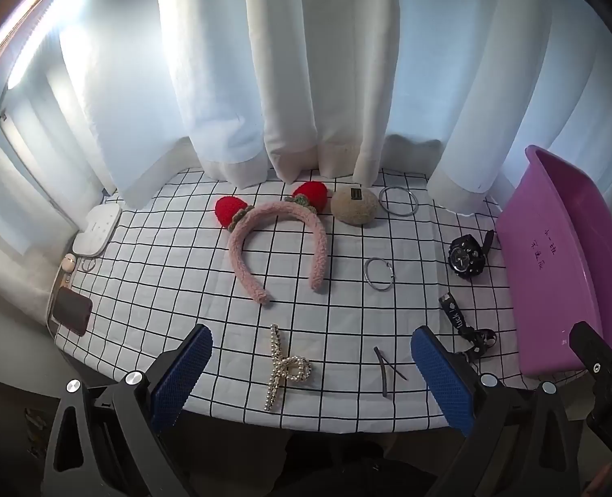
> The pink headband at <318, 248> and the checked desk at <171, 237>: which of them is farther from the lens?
The checked desk
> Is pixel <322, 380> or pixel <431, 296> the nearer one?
Pixel <322, 380>
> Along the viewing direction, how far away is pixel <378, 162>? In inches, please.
Approx. 15.5 inches
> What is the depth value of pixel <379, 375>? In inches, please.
Approx. 11.2 inches
